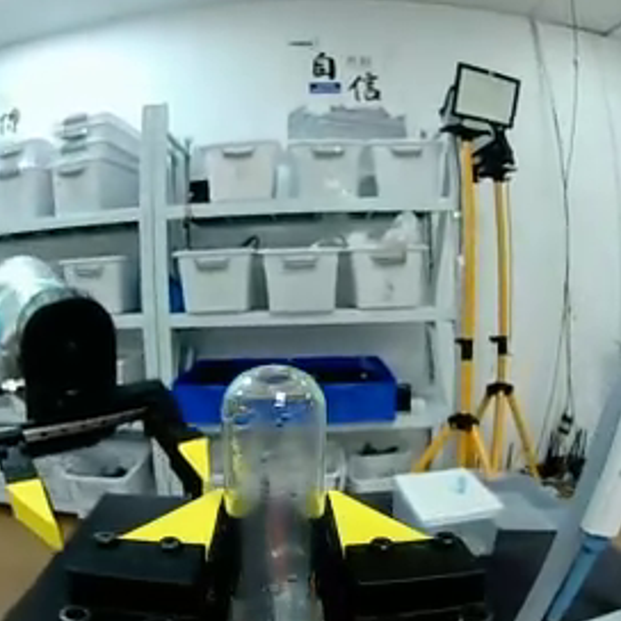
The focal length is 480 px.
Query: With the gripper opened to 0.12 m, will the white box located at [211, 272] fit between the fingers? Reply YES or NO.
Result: NO.
